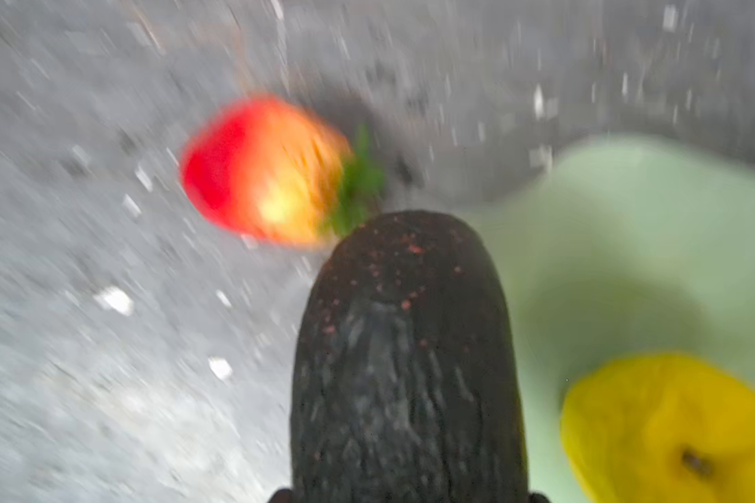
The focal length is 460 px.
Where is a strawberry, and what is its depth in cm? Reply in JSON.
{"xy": [280, 180], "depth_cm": 15.5}
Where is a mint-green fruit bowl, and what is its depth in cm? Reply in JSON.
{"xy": [659, 248], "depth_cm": 17.0}
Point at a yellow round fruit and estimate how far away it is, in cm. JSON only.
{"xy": [673, 436], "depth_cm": 14.3}
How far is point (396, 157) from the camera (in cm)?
20.2
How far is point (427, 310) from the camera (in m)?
0.072
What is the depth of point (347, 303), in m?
0.074
